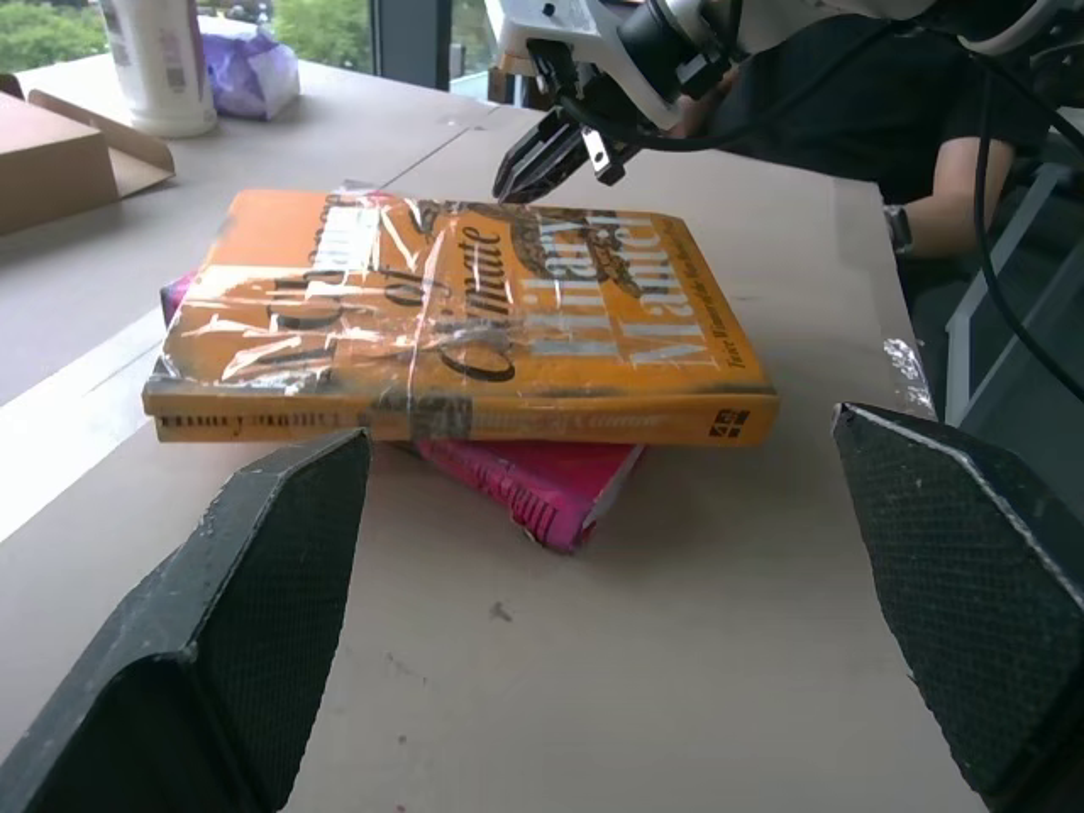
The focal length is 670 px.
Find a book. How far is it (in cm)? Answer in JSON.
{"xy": [400, 317], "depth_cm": 26.8}
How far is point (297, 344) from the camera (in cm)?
25.1
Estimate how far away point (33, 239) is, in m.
0.384
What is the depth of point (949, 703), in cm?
7.4
